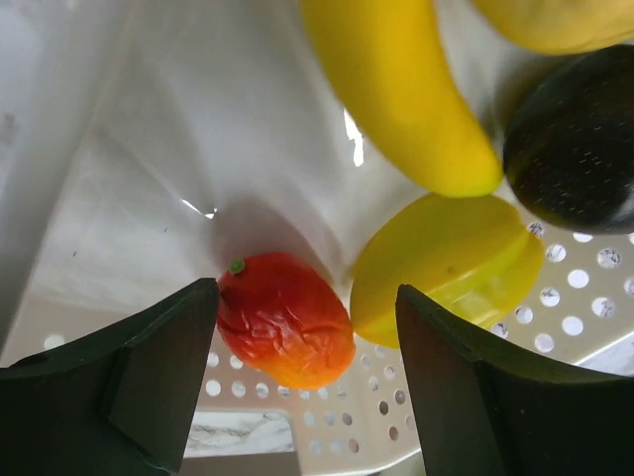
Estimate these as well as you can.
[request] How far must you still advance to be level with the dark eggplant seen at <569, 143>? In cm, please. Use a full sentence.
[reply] Only counting the approach direction, the dark eggplant seen at <569, 143> is forward of the fingertip plane by 2.4 centimetres.
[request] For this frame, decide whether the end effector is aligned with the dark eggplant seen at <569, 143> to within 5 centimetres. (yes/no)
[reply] no
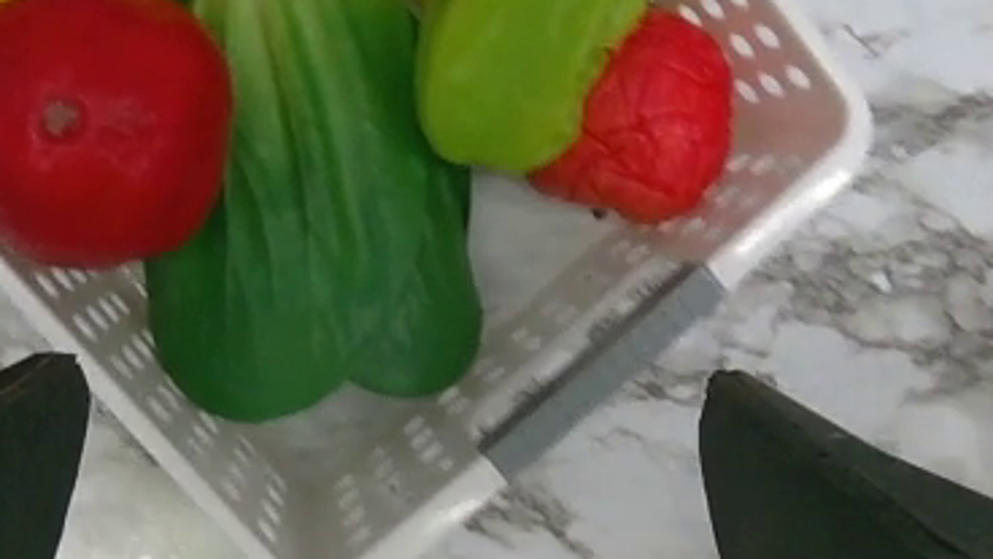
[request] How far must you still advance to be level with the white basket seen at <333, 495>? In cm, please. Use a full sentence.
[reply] Only counting the approach direction, the white basket seen at <333, 495> is forward of the fingertip plane by 7.7 centimetres.
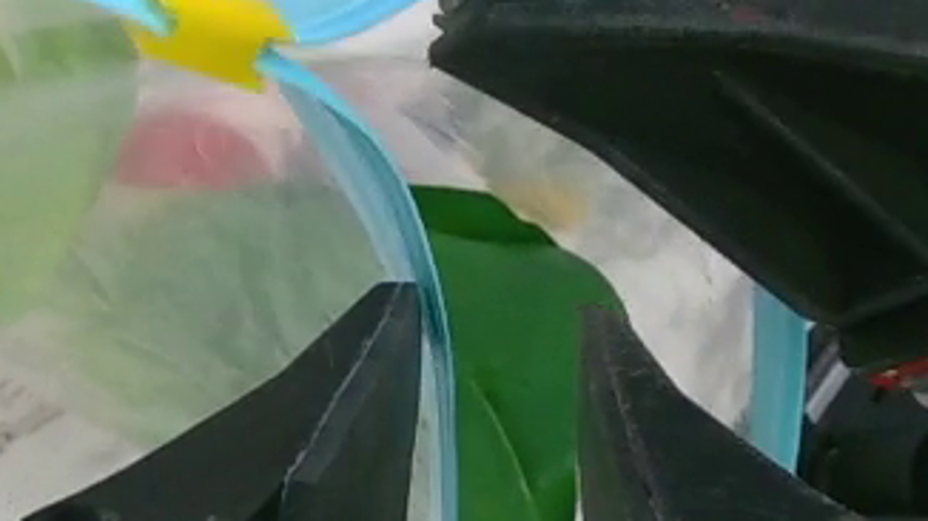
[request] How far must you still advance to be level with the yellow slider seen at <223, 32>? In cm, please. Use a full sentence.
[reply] Only counting the approach direction, the yellow slider seen at <223, 32> is forward of the fingertip plane by 3.4 centimetres.
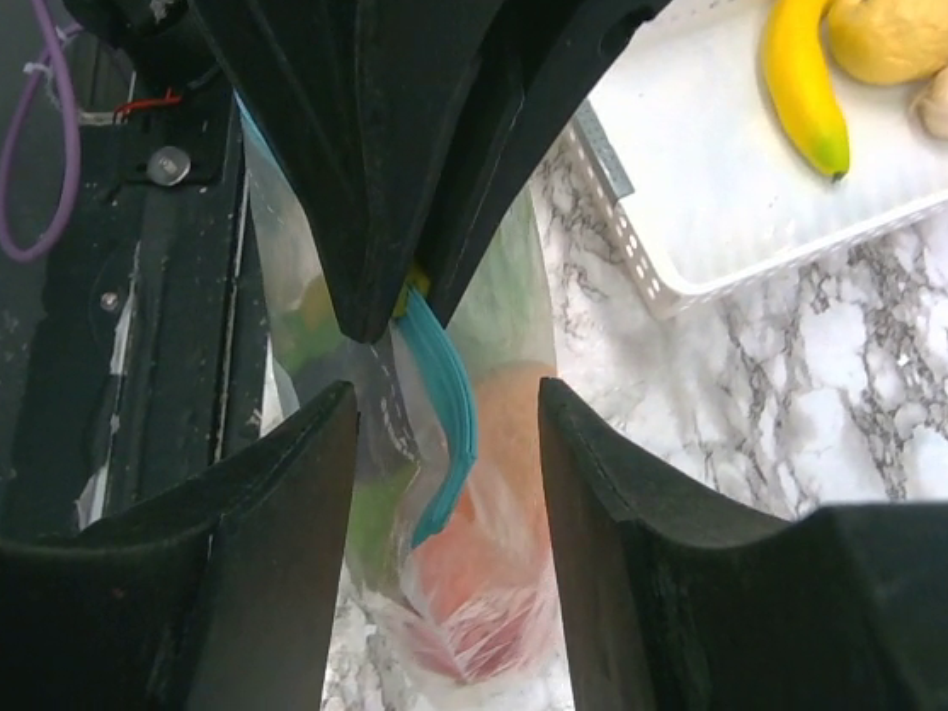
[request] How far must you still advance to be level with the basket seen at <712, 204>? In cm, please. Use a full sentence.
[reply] Only counting the approach direction, the basket seen at <712, 204> is forward of the fingertip plane by 25.5 centimetres.
